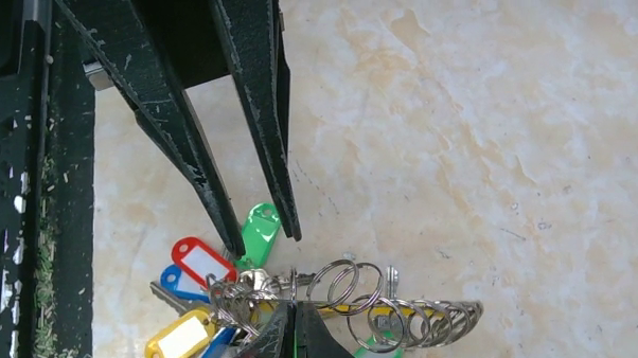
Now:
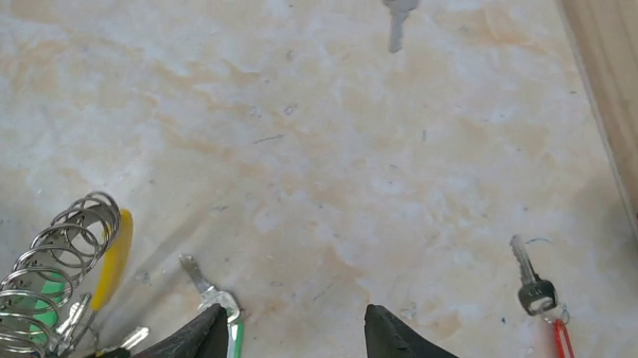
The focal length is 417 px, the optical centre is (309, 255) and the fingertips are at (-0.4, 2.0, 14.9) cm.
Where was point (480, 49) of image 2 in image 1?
out of view
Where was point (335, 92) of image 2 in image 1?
[585, 240]
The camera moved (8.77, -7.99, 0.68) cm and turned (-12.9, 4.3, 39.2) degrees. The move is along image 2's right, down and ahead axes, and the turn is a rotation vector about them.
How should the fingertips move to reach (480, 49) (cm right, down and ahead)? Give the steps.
Match in image 1: out of view, so can't triangulate
Depth by eye ~ 28.5 cm
Right of the camera ~ 11.9 cm
Down from the camera ~ -14.3 cm
Offset = (right, down, depth) - fingertips = (11.9, -14.3, 28.5) - (-0.4, 2.0, 14.9) = (12.3, -16.3, 13.6) cm
Is that point where the fingertips would close? no
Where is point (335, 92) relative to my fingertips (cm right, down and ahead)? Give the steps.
Match in image 1: (585, 240)
Lens distortion: small
With the camera's turn undone = (585, 240) rotated by (12.9, -4.3, -39.2) degrees = (460, -17)
Disparity in x = 460 - 335 = 125 px
Pixels from centre = 460 - 309 = 151 px
Depth = (focal length * move right - pixels from centre * move ahead) / disparity = (417 * 8.77 - 151 * 0.68) / 125 = (3657.09 - 102.68) / 125 = 3554.41 / 125 = 28.4 cm
Right of the camera = (x - centre x) * depth / focal length = (335 - 309) * 28.4 / 417 = 1.8 cm
Down from the camera = (y - centre y) * depth / focal length = (92 - 255) * 28.4 / 417 = -11.1 cm
Offset = (right, down, depth) - fingertips = (1.8, -11.1, 28.4) - (-0.4, 2.0, 14.9) = (2.2, -13.1, 13.5) cm
Is that point where the fingertips would close? no
